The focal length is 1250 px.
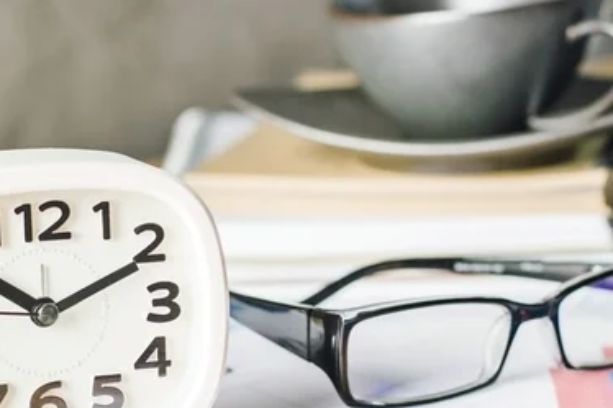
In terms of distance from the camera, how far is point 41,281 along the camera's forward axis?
49 centimetres

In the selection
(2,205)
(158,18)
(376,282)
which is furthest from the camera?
(158,18)

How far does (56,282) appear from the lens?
49cm

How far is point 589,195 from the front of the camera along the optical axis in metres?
0.72

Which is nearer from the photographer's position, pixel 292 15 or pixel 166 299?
pixel 166 299

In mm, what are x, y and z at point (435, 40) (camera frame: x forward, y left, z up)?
(756, -77, 98)

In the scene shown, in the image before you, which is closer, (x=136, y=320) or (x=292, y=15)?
(x=136, y=320)

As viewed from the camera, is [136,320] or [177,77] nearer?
[136,320]

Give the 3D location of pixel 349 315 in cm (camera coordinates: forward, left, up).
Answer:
(55, -2, -5)

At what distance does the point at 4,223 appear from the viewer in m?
0.48

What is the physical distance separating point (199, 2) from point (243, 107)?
219 millimetres

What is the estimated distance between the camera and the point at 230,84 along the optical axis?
1.10 meters

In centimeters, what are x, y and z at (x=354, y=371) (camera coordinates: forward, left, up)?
(60, -2, -8)

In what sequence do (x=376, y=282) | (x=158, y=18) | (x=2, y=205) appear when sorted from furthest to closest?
1. (x=158, y=18)
2. (x=376, y=282)
3. (x=2, y=205)

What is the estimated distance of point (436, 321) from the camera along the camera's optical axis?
658 millimetres

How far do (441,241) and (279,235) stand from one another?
93 millimetres

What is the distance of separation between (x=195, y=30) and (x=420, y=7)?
24cm

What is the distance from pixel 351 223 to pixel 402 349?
11cm

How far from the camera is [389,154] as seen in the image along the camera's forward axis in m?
0.77

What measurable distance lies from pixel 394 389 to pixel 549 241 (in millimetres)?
172

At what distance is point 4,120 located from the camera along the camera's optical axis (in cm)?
89

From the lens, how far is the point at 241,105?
2.79 feet

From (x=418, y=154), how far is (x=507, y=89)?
0.23 ft
